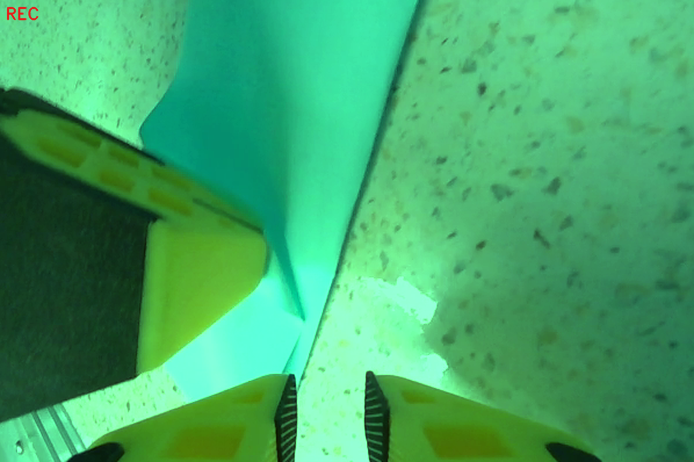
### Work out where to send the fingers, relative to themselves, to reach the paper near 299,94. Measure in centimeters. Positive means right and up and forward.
[-0.8, 5.0, 6.0]

